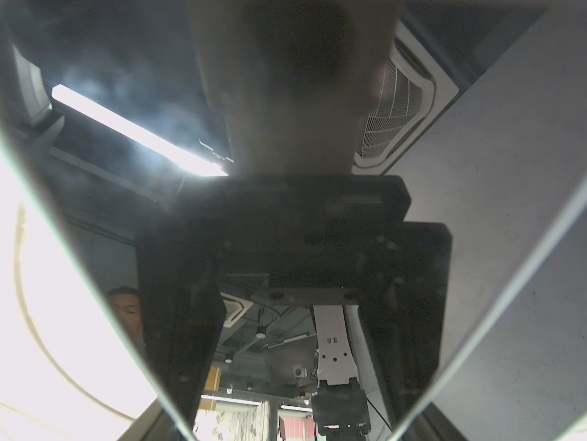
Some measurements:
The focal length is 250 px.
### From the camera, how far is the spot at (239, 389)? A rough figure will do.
4 in

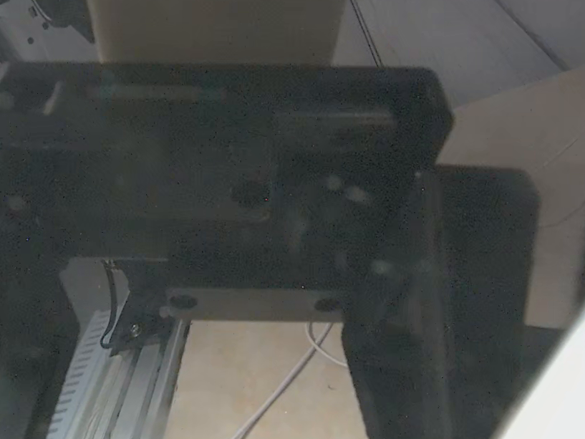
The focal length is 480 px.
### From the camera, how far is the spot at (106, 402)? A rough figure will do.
14 in

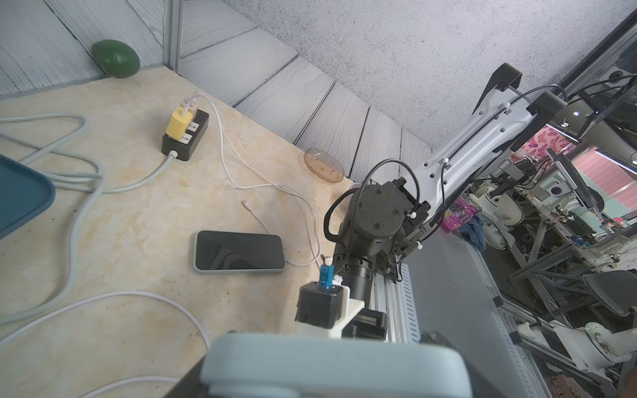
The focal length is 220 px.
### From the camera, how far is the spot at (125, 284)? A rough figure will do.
11 in

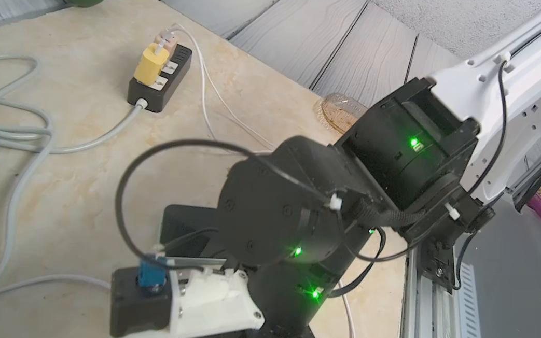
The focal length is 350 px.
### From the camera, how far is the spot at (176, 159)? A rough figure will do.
20 in

